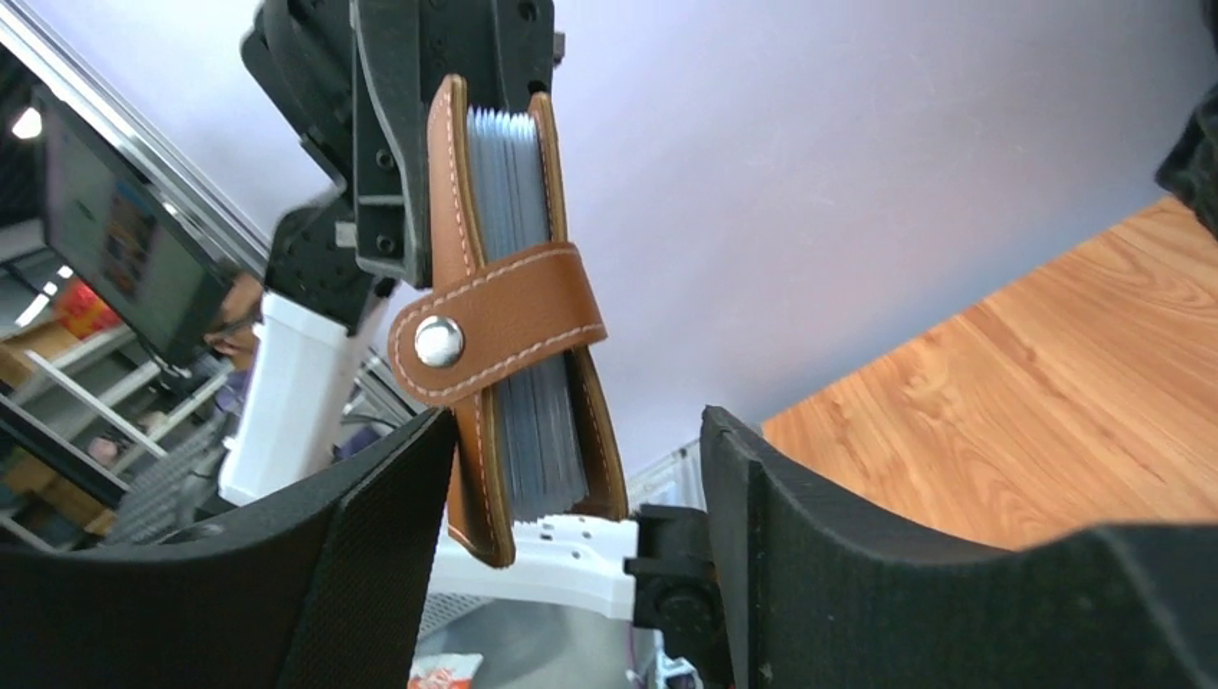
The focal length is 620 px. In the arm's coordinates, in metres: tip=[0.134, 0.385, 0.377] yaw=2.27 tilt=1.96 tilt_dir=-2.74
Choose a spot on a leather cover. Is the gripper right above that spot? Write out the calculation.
Leather cover: pixel (522, 330)
Going straight down, the gripper lands at: (578, 421)
Offset right in the image ≈ 0.009 m, ignoring height (the point only appears left of the landing spot because of the viewpoint)
Offset up in the image ≈ -0.016 m, ignoring height (the point only appears above the landing spot because of the viewpoint)
Image right, in the arm's axes = (cos(yaw), sin(yaw)) = (cos(2.27), sin(2.27)) = (-0.644, 0.765)
Image up, in the arm's axes = (-sin(yaw), cos(yaw)) = (-0.765, -0.644)
Move = offset right × image right + offset up × image up = 0.009 × (-0.644, 0.765) + (-0.016) × (-0.765, -0.644) = (0.006, 0.017) m
Goal = tip + move = (0.134, 0.385) + (0.006, 0.017) = (0.140, 0.402) m
Distance to move = √(0.006² + 0.017²) = 0.018 m
Lined up (within 0.02 m)? 0.018 < 0.02, so yes
